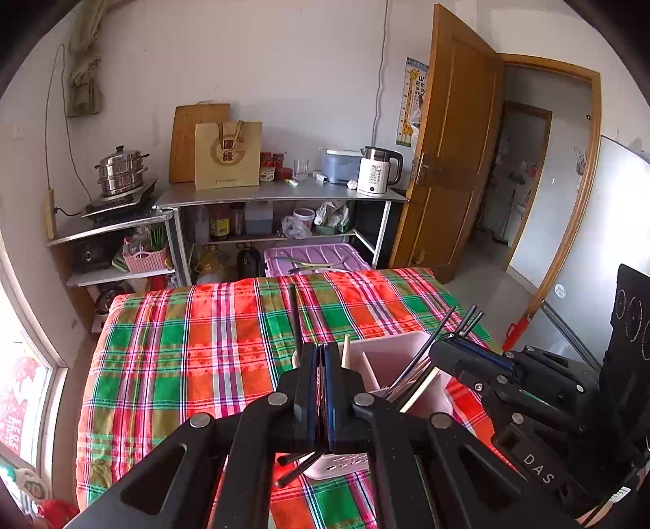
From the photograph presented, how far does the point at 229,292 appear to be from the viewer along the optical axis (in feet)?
1.560

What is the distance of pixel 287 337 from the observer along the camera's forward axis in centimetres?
40.7

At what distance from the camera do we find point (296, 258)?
1.368 meters

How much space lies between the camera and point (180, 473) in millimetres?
43

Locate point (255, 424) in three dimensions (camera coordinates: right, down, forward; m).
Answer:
(-0.021, 0.043, 0.067)

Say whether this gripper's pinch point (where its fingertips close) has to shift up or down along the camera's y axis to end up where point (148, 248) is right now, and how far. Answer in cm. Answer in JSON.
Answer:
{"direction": "up", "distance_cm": 19.5}

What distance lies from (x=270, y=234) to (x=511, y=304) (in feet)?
7.201

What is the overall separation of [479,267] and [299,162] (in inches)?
87.19

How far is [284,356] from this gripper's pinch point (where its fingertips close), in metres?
0.262

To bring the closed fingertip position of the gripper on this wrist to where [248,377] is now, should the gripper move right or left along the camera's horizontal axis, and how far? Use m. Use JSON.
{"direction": "left", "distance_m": 0.107}

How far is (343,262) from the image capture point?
1367 mm

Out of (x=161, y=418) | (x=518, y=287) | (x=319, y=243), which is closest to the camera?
(x=161, y=418)

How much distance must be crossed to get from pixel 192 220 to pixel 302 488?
1310 millimetres

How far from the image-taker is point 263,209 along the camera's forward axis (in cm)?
131.5

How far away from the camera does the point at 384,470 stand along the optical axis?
0.164 feet

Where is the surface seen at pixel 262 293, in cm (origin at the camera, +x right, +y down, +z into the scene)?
(-11.8, 1.6, 48.6)

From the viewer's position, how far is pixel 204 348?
0.361m

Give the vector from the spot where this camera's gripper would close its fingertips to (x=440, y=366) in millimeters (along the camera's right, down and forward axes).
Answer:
(71, 13, 0)

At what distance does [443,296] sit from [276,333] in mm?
401

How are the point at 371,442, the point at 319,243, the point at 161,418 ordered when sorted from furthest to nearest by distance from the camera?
the point at 319,243 → the point at 161,418 → the point at 371,442

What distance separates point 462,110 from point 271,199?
47.70 inches

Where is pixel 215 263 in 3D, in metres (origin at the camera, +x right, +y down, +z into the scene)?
(-0.623, -0.123, 1.368)

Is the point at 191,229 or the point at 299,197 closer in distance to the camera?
the point at 299,197

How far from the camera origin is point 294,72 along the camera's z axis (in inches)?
40.05

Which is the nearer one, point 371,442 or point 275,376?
point 371,442

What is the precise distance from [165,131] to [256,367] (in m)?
1.370
